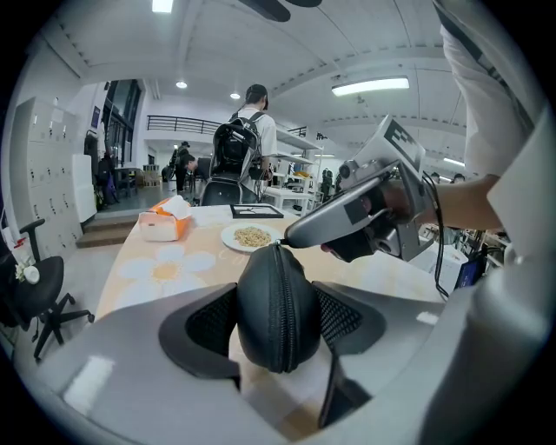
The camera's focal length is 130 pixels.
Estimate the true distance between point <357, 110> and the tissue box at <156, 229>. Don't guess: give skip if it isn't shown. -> 394.6 centimeters.
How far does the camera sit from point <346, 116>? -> 267.4 centimeters.
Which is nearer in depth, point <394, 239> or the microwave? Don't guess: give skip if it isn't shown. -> skip
